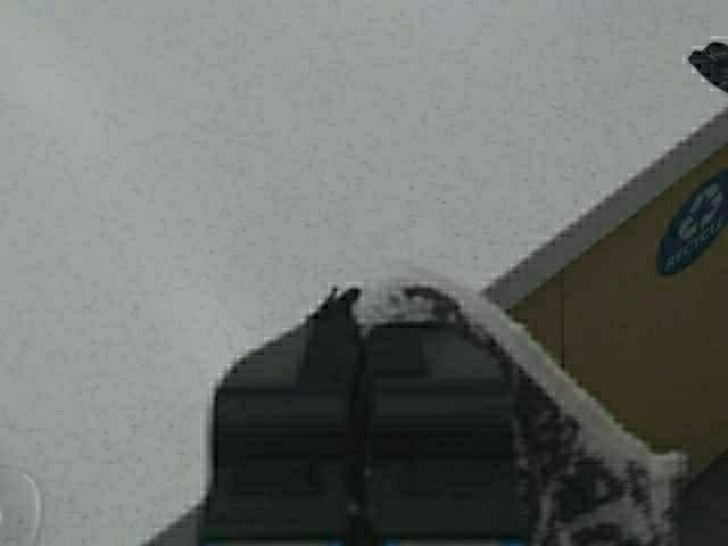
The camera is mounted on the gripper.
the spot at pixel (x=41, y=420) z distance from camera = 0.381 metres
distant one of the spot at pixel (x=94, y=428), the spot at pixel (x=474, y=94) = the spot at pixel (x=474, y=94)
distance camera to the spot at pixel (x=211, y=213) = 0.459 metres
